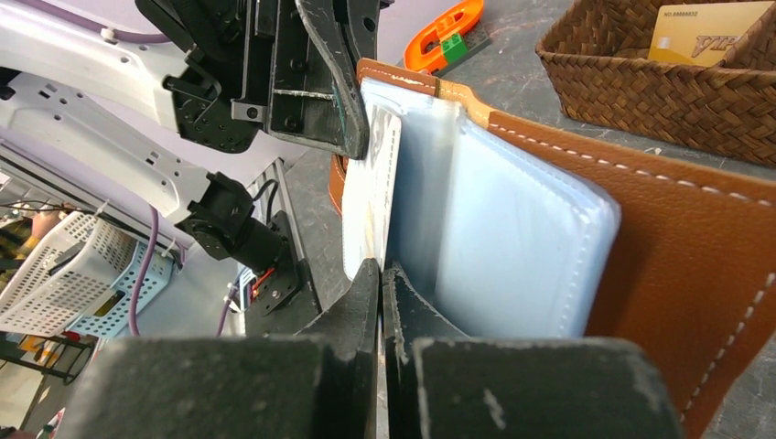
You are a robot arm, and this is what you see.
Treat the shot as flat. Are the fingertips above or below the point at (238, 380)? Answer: above
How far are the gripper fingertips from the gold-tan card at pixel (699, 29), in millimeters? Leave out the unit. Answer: 330
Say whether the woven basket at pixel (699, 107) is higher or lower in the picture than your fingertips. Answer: higher
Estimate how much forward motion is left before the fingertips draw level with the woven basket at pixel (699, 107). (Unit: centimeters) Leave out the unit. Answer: 13.2
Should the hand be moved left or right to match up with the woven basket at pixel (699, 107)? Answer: right
